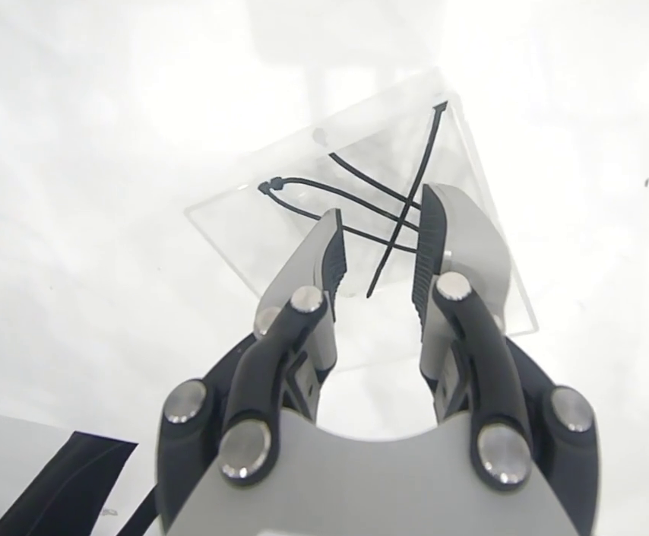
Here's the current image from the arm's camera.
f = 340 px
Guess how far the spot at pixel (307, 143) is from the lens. 140 millimetres
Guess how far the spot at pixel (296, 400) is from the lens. 84 millimetres
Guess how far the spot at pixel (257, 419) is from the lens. 71 millimetres
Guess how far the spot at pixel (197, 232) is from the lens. 188 millimetres
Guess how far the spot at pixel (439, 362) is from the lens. 87 millimetres
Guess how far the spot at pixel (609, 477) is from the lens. 254 millimetres
